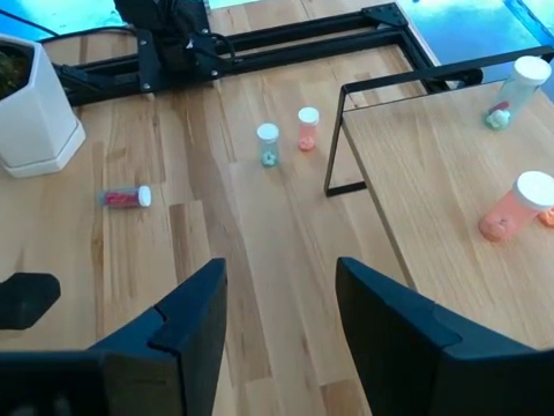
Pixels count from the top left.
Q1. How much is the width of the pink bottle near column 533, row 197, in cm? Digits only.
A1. 2.6

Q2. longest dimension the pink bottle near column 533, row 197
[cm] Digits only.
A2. 6.4

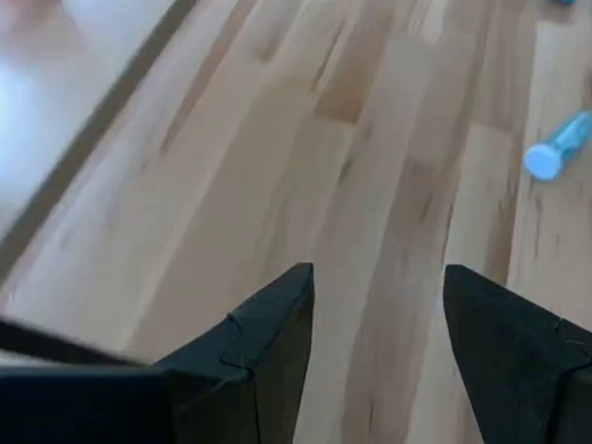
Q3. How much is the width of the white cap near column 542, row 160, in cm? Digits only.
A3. 2.8

